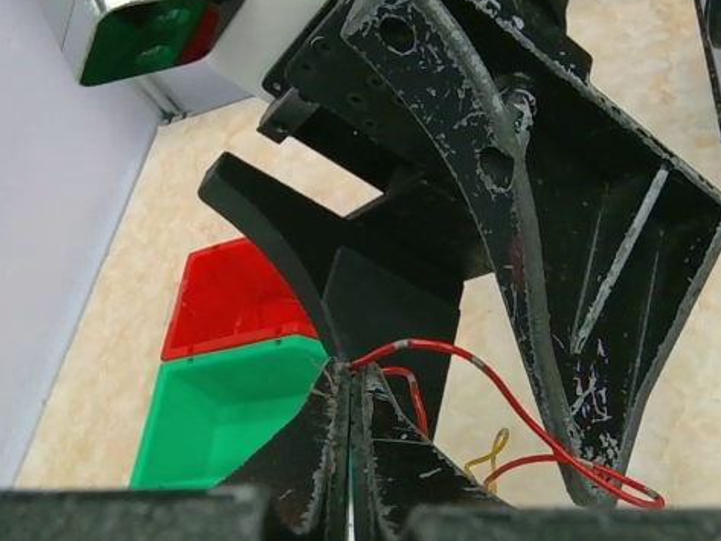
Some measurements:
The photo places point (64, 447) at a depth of 69 centimetres.
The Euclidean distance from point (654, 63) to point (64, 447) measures 70 centimetres.
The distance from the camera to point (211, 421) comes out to 59 centimetres.
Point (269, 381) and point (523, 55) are 46 centimetres apart.
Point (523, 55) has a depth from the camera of 13 centimetres.
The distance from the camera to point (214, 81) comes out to 97 centimetres.
